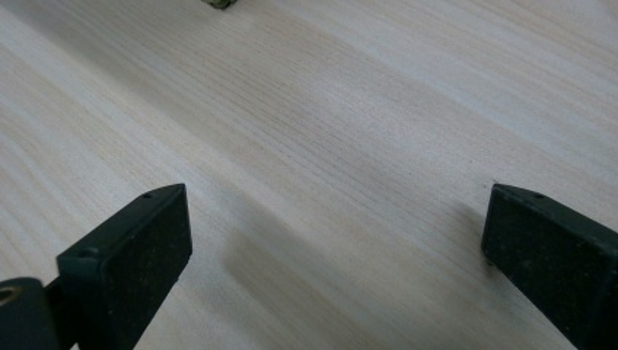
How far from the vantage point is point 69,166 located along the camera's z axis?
0.437 feet

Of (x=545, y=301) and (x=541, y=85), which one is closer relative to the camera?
(x=545, y=301)

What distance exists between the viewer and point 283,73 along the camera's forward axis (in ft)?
0.428

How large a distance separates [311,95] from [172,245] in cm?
7.7

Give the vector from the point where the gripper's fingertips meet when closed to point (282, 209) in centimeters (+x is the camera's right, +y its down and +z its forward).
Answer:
(-1.9, 0.6, 0.5)

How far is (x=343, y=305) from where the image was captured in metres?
0.107

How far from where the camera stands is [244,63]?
134 millimetres

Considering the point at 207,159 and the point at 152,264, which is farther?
the point at 207,159

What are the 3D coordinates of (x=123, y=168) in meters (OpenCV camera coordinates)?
(-0.076, -0.003, 0.130)

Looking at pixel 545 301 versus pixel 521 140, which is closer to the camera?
pixel 545 301

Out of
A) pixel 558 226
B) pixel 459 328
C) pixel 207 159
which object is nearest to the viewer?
pixel 558 226

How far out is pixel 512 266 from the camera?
81 millimetres

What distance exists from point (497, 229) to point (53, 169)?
0.552ft

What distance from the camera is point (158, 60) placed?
0.140 meters

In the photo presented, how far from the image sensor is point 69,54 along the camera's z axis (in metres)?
0.147

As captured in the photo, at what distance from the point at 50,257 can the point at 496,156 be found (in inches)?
6.86

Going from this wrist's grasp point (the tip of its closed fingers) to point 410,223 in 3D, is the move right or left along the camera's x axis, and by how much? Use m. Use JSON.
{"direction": "right", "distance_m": 0.027}

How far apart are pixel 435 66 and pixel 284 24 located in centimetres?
6.5

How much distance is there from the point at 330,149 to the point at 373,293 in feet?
0.175

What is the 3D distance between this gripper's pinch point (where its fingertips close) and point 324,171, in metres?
0.010

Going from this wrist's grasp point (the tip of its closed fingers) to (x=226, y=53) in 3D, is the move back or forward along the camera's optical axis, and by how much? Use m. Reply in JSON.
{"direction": "forward", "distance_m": 0.024}

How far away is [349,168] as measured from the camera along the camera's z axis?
118 millimetres

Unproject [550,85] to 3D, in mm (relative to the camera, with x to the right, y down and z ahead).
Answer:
(89, -33, 115)

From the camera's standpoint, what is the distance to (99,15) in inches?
5.92

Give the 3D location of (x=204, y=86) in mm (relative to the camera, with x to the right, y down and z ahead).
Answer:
(-44, -37, 134)

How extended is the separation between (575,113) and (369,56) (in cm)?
7.6

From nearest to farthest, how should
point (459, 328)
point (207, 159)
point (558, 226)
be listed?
point (558, 226)
point (459, 328)
point (207, 159)
